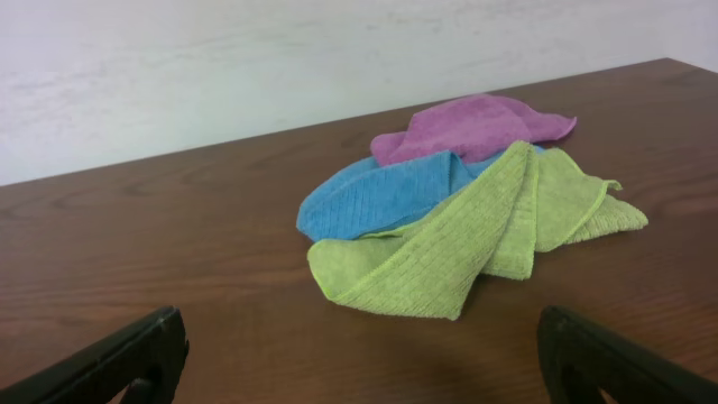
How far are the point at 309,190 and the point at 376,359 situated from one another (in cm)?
24.2

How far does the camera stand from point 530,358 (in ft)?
0.791

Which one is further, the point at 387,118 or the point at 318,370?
the point at 387,118

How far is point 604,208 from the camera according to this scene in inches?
11.99

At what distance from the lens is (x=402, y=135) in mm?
478

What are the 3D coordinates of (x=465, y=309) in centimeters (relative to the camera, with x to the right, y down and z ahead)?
(8.5, 8.4, 28.1)

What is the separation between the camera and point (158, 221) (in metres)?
0.452

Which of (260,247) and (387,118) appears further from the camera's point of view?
(387,118)

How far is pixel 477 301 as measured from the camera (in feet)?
0.932

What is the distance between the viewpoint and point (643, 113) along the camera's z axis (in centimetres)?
46.6

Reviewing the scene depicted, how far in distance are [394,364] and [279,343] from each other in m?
0.091

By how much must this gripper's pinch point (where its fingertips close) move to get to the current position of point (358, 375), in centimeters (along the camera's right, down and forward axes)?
(0.2, 8.7, 15.7)

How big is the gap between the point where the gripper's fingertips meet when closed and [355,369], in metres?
0.182

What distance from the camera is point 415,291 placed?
26.8 cm

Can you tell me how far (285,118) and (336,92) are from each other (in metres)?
0.096

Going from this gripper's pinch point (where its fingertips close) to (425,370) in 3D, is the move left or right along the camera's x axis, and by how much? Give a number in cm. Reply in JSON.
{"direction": "right", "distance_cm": 4.8}

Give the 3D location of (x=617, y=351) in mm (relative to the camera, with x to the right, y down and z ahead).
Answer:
(49, 29, 68)

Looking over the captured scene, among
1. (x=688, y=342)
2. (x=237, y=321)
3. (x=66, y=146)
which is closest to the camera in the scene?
(x=688, y=342)

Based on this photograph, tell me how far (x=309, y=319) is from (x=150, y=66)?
488 mm

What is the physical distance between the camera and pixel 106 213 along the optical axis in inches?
19.28

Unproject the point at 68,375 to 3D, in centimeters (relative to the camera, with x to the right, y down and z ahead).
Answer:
(-4.8, 3.0, 6.1)

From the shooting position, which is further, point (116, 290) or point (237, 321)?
point (116, 290)

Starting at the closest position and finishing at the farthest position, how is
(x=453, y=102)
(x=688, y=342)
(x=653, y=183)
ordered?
(x=688, y=342) < (x=653, y=183) < (x=453, y=102)

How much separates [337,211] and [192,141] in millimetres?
389

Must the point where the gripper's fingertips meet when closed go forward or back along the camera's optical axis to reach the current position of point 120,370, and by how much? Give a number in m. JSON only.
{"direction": "back", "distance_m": 0.024}

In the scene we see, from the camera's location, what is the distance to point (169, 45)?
1.786 ft

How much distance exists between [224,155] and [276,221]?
0.224 metres
